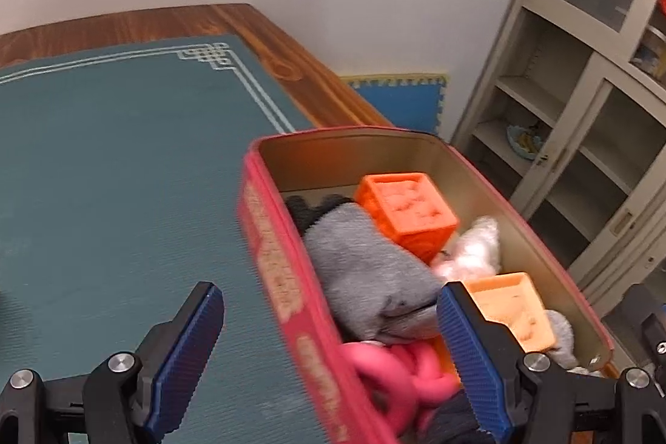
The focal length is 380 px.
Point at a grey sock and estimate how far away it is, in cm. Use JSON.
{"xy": [383, 293], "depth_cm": 18.2}
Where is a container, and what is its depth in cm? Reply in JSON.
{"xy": [322, 162], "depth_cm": 29.5}
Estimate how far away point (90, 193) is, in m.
0.252
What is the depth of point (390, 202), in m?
0.244
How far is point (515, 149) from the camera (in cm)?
138.7
